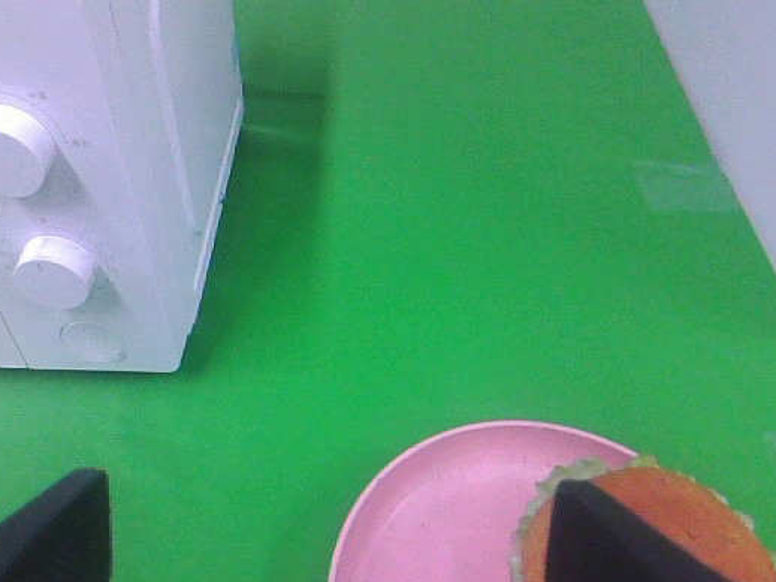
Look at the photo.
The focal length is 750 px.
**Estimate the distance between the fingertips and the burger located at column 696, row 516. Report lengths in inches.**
Around 8.8 inches to the burger located at column 696, row 516.

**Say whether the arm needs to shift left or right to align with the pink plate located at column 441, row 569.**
For the pink plate located at column 441, row 569, it's right.

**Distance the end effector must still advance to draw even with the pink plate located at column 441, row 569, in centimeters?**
About 20.9 centimeters.

